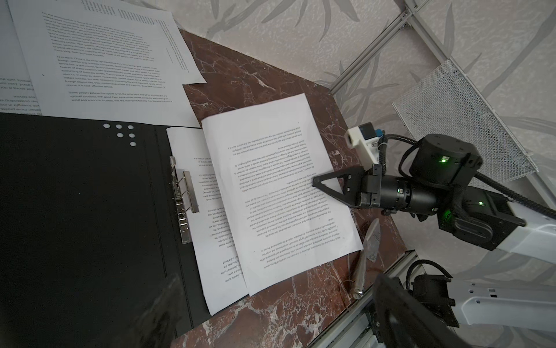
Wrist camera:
If the image is split into two equal columns numbered 0 and 1 from the left, which holds the black folder, column 0 or column 1?
Column 0
If this image were split down the middle into two tiles, which tile would lack the black folder, right or left?
Right
